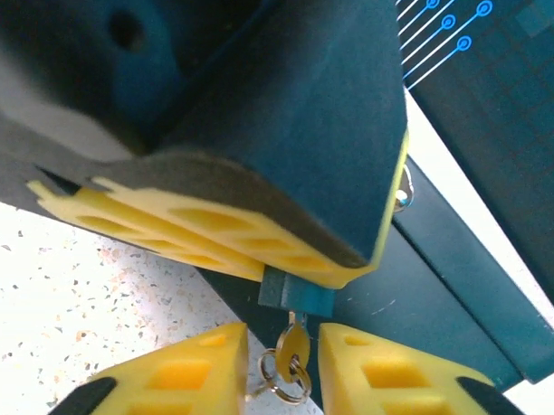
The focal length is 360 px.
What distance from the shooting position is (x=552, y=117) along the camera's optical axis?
1.405 feet

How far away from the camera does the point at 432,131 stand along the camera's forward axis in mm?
493

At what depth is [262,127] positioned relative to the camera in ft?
0.094

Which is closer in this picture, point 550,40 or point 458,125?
point 550,40

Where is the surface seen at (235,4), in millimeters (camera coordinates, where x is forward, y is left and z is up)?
(36, 4, 21)

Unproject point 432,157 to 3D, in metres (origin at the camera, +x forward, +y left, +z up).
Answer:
(0.448, -0.197, 0.063)

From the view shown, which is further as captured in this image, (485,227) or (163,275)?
(485,227)

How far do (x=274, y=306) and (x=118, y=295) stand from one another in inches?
4.48

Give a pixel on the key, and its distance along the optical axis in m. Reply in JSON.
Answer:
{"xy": [293, 348], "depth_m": 0.088}

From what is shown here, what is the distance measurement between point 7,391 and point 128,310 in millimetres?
50

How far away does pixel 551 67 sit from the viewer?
1.370 feet

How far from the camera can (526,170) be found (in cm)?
45.9

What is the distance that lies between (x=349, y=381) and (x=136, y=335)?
0.127 m

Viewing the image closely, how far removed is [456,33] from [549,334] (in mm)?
483

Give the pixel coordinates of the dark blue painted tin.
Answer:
(458, 278)

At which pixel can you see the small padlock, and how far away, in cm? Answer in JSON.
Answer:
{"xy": [294, 297], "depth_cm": 7.9}

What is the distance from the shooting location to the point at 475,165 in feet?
1.635

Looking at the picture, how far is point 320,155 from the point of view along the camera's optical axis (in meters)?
0.035

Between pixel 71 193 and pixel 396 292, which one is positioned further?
pixel 396 292

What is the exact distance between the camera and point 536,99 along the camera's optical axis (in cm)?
43.5
